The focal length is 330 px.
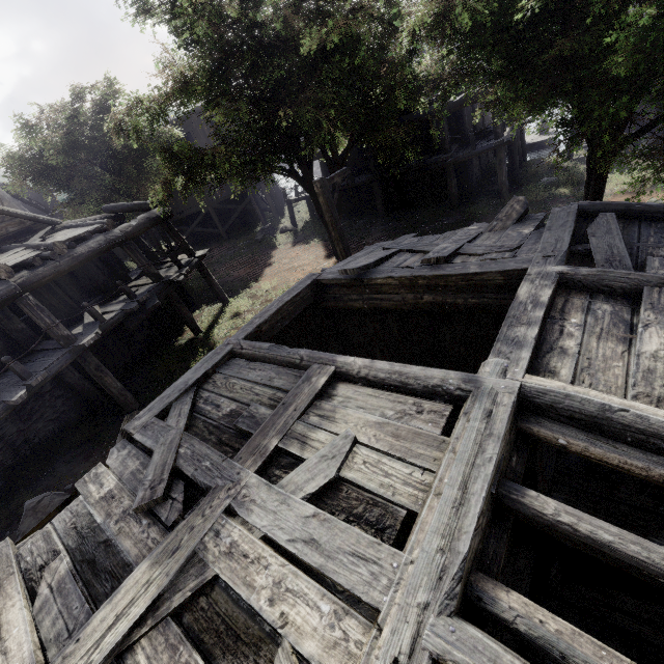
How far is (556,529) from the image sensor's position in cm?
252

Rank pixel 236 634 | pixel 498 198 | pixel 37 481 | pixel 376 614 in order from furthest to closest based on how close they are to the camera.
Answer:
pixel 498 198
pixel 37 481
pixel 236 634
pixel 376 614

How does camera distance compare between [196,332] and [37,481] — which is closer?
[37,481]

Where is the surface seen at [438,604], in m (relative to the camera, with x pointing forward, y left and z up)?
(2.12, -0.68, -1.74)

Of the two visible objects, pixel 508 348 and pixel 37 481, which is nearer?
pixel 508 348

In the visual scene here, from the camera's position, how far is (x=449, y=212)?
1798 cm

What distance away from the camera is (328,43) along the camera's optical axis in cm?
940

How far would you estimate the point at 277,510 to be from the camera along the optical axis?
3041 millimetres

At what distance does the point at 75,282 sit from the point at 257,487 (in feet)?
53.7

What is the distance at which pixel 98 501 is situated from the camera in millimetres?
4129

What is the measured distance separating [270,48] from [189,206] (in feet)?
62.6

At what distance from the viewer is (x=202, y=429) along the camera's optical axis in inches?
181

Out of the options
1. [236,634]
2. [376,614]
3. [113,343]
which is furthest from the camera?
[113,343]

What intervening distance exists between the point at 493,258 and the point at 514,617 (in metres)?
4.57

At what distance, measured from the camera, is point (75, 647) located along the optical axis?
2.64 meters

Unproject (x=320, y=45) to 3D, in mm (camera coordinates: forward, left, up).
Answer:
(9836, 353, 8499)

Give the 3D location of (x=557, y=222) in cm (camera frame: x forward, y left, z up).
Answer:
(546, -371, 180)

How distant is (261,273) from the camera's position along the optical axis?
19.0 metres

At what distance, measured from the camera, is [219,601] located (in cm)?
269

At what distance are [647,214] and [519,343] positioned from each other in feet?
12.7

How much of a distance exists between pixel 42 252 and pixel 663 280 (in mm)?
14244

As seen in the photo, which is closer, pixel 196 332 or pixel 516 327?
pixel 516 327

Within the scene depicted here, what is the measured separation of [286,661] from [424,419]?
2.17 m
